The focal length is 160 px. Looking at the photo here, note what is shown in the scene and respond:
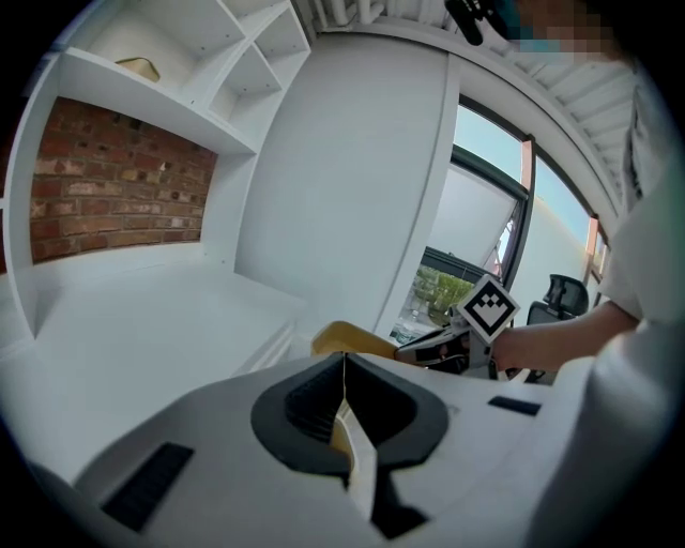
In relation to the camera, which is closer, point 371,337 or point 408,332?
point 371,337

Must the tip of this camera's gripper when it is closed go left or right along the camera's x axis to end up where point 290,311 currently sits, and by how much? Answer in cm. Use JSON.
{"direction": "left", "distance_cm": 18.2}

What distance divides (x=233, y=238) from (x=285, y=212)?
390mm

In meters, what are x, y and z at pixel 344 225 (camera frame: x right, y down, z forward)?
(0.009, -0.276, 0.872)

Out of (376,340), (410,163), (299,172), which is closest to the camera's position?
(376,340)

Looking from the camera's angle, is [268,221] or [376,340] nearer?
[376,340]

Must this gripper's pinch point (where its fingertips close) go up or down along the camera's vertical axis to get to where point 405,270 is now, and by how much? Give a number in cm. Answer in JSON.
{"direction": "up", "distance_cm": 8.0}

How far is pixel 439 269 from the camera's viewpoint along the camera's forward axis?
1091 mm

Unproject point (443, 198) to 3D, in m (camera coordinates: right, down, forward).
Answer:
(0.822, -0.624, 1.119)

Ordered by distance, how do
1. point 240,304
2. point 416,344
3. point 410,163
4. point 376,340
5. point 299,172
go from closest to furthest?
point 416,344
point 376,340
point 240,304
point 410,163
point 299,172

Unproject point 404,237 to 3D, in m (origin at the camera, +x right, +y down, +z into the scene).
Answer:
(0.335, -0.208, 0.838)

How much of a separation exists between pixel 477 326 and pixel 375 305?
0.765m

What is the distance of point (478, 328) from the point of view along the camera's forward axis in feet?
0.528

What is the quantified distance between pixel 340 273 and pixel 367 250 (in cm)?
19.7

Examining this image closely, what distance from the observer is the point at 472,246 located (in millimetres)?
1159

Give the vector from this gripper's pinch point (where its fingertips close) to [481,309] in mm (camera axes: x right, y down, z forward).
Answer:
(167, -9, 55)

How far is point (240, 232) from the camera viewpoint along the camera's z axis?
3.171ft

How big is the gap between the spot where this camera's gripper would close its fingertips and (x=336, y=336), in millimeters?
180

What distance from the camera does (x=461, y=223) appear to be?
1134 mm

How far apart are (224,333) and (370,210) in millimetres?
836

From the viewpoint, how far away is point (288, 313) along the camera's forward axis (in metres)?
0.509

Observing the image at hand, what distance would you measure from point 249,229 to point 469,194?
5.639ft

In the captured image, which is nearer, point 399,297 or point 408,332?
point 399,297

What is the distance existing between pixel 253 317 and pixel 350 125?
1118 millimetres

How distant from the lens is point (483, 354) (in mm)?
158

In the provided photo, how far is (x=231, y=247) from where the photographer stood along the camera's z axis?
61.4 centimetres

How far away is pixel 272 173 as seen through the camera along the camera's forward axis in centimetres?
87.5
